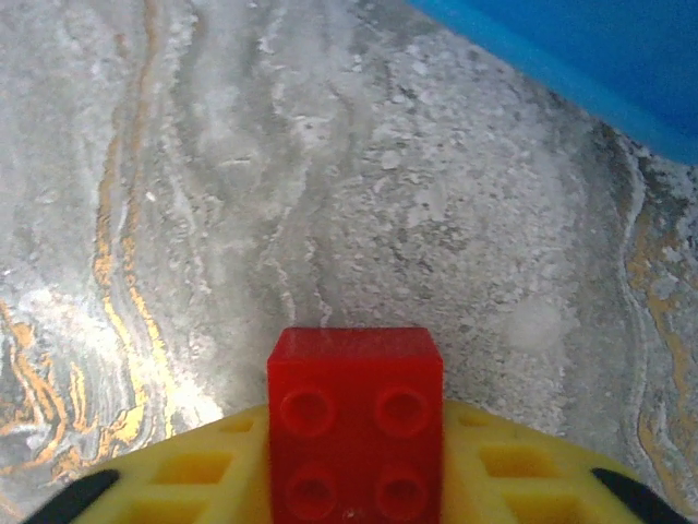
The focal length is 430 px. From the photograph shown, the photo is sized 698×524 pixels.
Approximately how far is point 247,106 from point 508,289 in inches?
2.64

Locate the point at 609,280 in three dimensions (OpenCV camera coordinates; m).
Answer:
(0.055, 0.004, 0.091)

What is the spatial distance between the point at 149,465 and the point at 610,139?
0.343 ft

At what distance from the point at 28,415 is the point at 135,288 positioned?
0.041 m

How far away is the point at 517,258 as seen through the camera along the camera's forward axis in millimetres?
90

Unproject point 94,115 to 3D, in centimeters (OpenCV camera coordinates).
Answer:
(-5.3, -3.1, 8.8)

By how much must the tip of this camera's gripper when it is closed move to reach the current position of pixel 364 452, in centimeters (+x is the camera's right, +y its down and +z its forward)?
(0.2, -0.1, -1.6)

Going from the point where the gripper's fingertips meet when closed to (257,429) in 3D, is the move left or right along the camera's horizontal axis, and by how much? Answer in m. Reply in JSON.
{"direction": "left", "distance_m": 0.018}

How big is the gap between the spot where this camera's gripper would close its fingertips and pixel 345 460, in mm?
16

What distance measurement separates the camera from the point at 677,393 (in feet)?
0.309

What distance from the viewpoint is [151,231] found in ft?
0.300

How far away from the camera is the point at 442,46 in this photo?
0.277 ft

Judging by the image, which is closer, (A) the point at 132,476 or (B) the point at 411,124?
(A) the point at 132,476

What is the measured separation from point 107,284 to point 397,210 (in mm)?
66

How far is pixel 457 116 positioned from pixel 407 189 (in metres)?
0.018

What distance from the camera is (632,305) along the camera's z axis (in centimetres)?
9.1

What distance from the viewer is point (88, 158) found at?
89 mm

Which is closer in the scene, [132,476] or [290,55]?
[132,476]

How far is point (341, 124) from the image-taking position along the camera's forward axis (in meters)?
0.087

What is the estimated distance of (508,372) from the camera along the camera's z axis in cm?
9.4

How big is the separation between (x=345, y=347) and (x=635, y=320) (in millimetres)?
64

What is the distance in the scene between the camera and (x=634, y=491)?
57mm

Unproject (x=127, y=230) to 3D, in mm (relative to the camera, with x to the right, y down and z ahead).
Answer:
(-48, -7, 92)

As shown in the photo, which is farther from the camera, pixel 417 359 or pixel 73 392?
pixel 73 392
